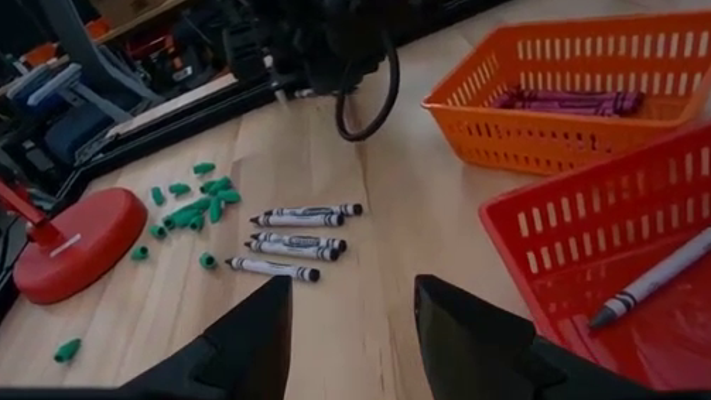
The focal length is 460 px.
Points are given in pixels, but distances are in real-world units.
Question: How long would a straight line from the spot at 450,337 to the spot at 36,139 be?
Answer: 3.08m

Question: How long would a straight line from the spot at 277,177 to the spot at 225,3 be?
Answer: 2.67m

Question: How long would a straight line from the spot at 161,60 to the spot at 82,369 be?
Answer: 2.38m

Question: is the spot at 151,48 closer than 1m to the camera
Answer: No

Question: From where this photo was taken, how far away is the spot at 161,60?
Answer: 2.39m

